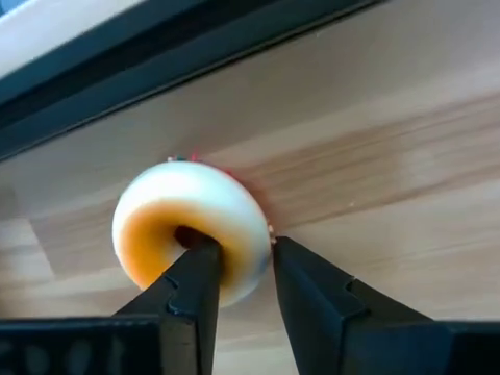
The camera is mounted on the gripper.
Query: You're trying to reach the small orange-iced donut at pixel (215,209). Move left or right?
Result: left
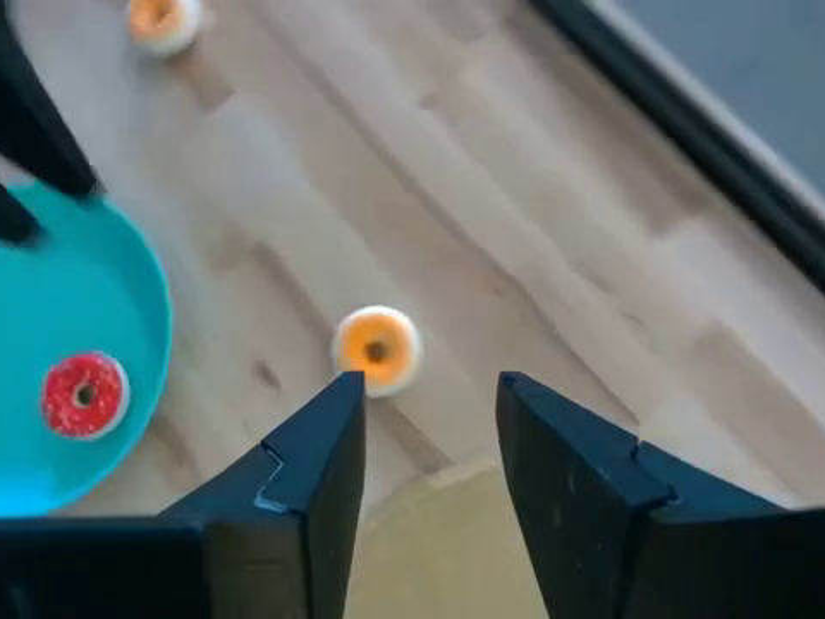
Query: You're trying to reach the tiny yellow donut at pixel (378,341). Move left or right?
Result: left
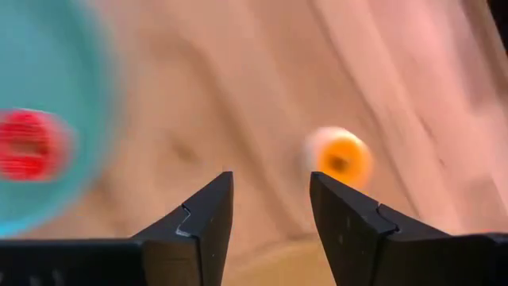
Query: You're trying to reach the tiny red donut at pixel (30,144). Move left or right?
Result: left
